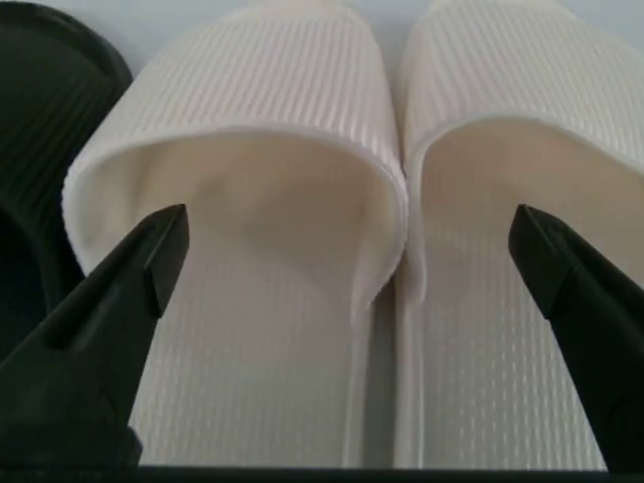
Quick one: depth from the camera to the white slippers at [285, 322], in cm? 15.7 centimeters
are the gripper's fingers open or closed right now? They're open, with a wide gap between them.
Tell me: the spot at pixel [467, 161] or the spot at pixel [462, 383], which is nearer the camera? the spot at pixel [462, 383]
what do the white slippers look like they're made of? ribbed fabric
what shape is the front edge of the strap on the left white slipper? a curved arch
